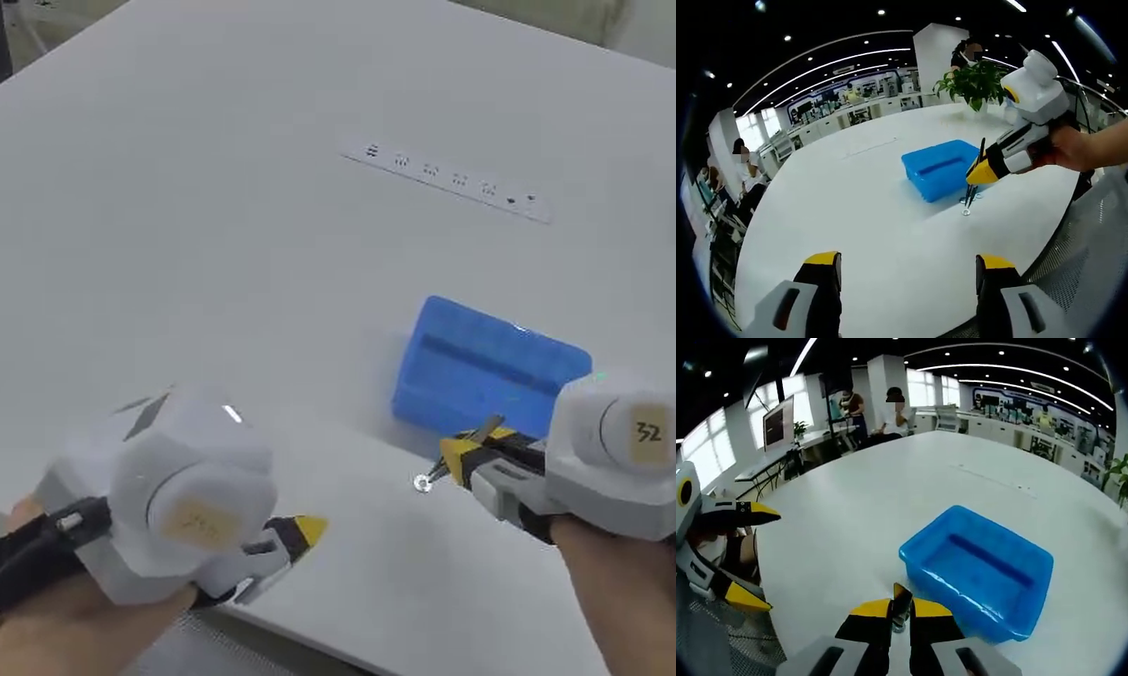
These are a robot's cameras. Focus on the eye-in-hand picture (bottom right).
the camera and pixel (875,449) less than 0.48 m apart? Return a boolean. false
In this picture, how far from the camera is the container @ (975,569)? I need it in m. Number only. 0.20
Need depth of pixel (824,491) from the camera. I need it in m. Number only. 0.44
